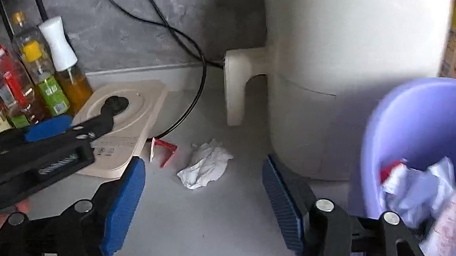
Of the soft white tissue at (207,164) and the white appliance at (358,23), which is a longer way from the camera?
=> the soft white tissue
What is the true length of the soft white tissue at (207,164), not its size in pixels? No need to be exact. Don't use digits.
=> seven centimetres
